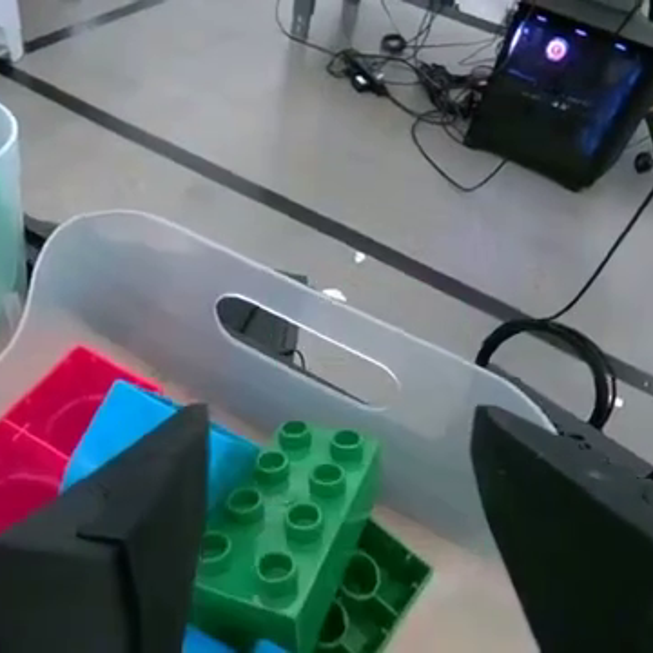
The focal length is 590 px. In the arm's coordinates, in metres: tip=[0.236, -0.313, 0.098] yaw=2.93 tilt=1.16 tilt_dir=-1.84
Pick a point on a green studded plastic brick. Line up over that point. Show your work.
Green studded plastic brick: at (298, 517)
Where the gripper would land: (313, 533)
Error right in the image: about -0.004 m
Error up in the image: about 0.004 m
Image right, in the arm's axes = (cos(yaw), sin(yaw)) = (cos(2.93), sin(2.93)) = (-0.978, 0.210)
Image up, in the arm's axes = (-sin(yaw), cos(yaw)) = (-0.210, -0.978)
Move = error right * image right + error up * image up = -0.004 * (-0.978, 0.210) + 0.004 * (-0.210, -0.978) = (0.003, -0.005) m
Goal = tip + move = (0.236, -0.313) + (0.003, -0.005) = (0.239, -0.318) m
Length of the move = sqrt(0.003^2 + (-0.005)^2) = 0.006 m
Lined up before the move (within 0.02 m)? 0.006 < 0.02, so yes
